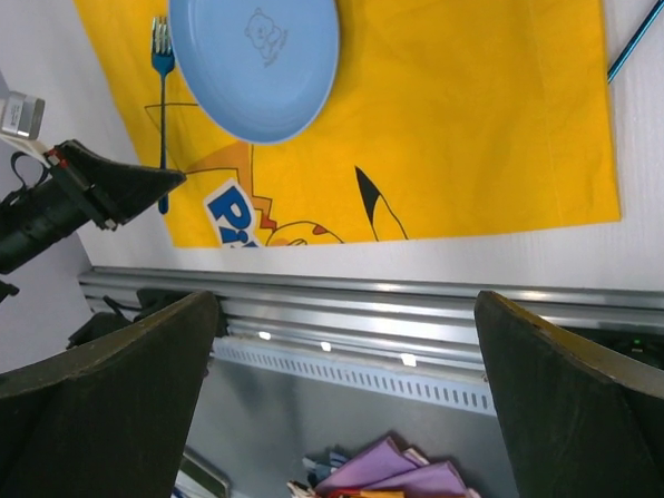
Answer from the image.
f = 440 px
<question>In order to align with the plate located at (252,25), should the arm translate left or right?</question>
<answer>Left.</answer>
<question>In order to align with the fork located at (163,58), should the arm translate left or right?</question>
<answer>Left.</answer>
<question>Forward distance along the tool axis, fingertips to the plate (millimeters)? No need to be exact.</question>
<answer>339 millimeters.</answer>
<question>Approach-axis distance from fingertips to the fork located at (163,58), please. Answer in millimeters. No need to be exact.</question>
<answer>380 millimeters.</answer>
